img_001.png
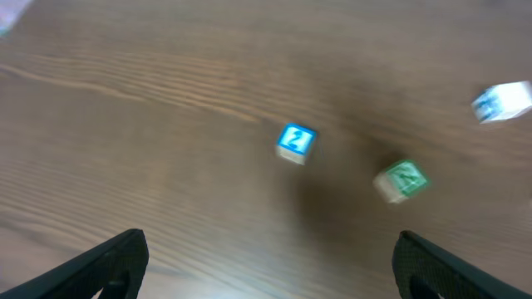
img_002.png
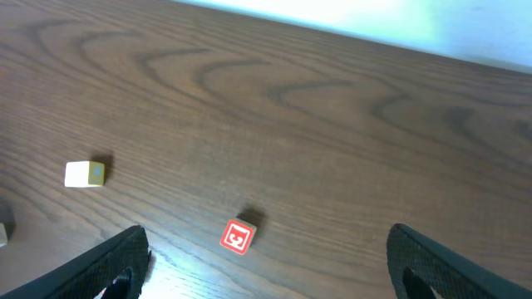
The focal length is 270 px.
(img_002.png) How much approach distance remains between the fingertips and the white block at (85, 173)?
The fingertips would come level with the white block at (85, 173) after a forward move of 214 mm.
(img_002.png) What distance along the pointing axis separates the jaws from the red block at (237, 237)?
The axial distance from the jaws to the red block at (237, 237) is 158 mm.
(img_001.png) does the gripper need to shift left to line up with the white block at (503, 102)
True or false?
False
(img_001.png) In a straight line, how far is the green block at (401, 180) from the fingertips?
The separation between the fingertips and the green block at (401, 180) measures 203 mm.
